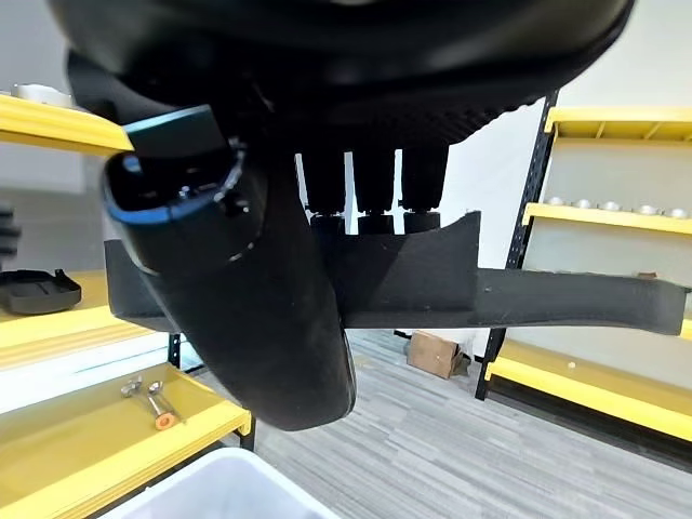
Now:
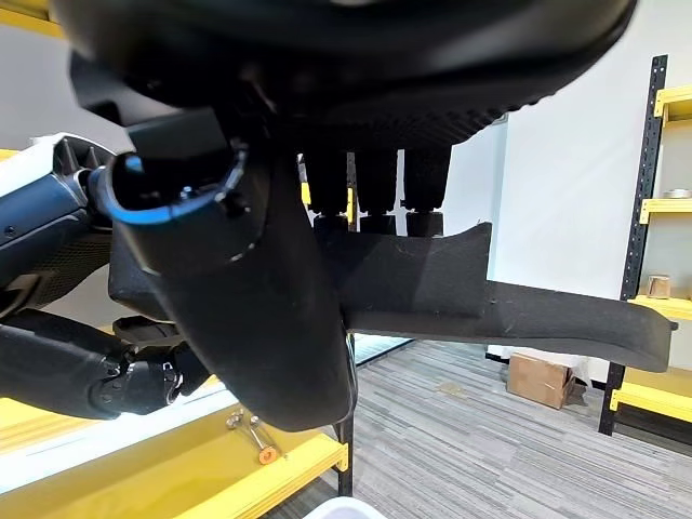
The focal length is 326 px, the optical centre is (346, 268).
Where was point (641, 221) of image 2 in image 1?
[523, 222]
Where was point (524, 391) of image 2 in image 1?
[421, 364]
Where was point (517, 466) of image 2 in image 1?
[405, 426]
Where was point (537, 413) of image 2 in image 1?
[429, 382]
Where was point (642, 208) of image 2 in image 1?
[525, 210]
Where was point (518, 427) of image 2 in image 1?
[411, 394]
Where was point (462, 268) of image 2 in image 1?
moved
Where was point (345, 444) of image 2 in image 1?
[248, 409]
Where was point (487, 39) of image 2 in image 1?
on the gripper
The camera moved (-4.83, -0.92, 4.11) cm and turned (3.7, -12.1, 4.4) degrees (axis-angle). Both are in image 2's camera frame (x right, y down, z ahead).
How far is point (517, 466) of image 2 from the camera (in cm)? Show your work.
In image 1: (405, 426)
Lens distortion: small
Corrected for the turn = (405, 426) rotated by (-3.7, 12.1, -4.4) degrees = (498, 457)
Parallax in x = 498 - 517 = -19 px
Pixels from centre = 498 - 346 = 152 px
Depth = (focal length * move right - pixels from centre * move ahead) / parallax = (326 * (-4.83) - 152 * 4.11) / (-19) = (-1574.58 - 624.72) / (-19) = -2199.3 / (-19) = 115.8 cm
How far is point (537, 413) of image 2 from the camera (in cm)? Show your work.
In image 1: (429, 382)
Lens distortion: small
Corrected for the turn = (429, 382) rotated by (-3.7, 12.1, -4.4) degrees = (522, 407)
Parallax in x = 522 - 537 = -15 px
Pixels from centre = 522 - 346 = 176 px
Depth = (focal length * move right - pixels from centre * move ahead) / parallax = (326 * (-4.83) - 176 * 4.11) / (-15) = (-1574.58 - 723.36) / (-15) = -2297.94 / (-15) = 153.2 cm
